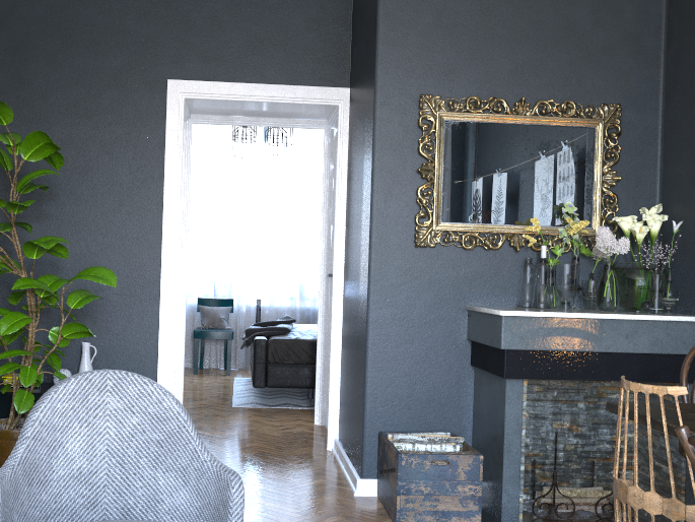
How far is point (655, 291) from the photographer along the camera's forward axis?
429cm

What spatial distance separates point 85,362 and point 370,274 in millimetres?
1860

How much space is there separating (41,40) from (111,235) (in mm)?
1274

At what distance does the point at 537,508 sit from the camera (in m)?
4.35

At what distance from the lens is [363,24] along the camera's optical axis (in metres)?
5.11

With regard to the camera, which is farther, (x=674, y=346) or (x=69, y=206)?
(x=69, y=206)

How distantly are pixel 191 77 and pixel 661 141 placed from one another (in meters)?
2.78

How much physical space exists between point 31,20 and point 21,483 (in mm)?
3971

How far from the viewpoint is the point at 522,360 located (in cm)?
404

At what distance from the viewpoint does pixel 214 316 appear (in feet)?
32.0

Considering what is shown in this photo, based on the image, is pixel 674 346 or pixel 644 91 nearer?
pixel 674 346

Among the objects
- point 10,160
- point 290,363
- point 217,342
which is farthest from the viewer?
point 217,342

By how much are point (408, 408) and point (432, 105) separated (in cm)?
154

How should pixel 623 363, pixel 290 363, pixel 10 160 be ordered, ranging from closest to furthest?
pixel 623 363, pixel 10 160, pixel 290 363

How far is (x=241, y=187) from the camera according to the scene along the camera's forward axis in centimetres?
1009

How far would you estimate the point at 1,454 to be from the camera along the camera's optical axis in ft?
14.0

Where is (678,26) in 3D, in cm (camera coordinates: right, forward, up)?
(165, 461, 117)

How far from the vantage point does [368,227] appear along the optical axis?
461 centimetres

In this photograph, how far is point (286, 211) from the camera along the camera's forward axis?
10.2m

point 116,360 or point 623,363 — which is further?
point 116,360

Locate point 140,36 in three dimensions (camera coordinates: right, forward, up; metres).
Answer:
(-1.29, 5.55, 1.40)

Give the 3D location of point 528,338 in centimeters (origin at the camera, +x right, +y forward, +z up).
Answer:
(80, 402, -34)

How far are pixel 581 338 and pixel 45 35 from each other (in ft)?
12.1
